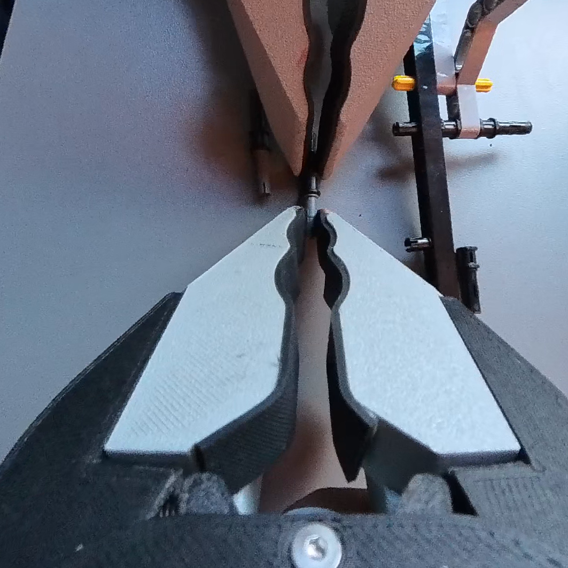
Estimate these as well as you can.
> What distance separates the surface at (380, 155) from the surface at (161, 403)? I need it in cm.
That's roughly 12.3 cm.
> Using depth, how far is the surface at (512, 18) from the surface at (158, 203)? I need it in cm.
It comes to 16.8 cm.
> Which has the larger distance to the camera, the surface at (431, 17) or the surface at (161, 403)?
I think the surface at (431, 17).
